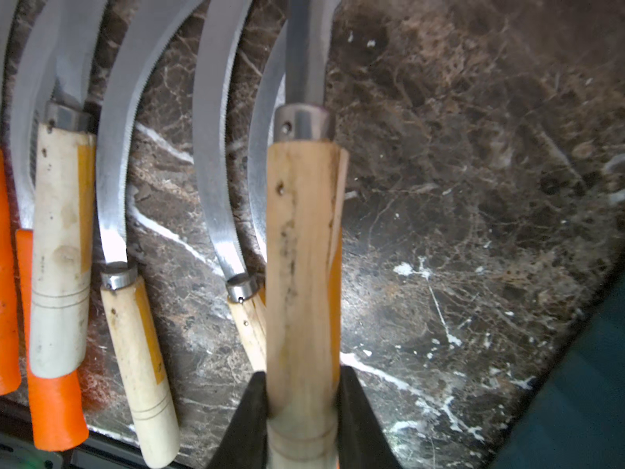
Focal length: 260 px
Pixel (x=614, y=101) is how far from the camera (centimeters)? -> That's 12.2 cm.
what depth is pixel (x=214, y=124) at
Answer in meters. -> The depth is 0.121 m.
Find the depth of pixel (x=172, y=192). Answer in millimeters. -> 138 mm or so.
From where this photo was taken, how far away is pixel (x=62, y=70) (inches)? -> Roughly 4.4 in.
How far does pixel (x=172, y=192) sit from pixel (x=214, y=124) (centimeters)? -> Roughly 4.3 cm.
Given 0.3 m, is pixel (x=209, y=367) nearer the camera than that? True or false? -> True
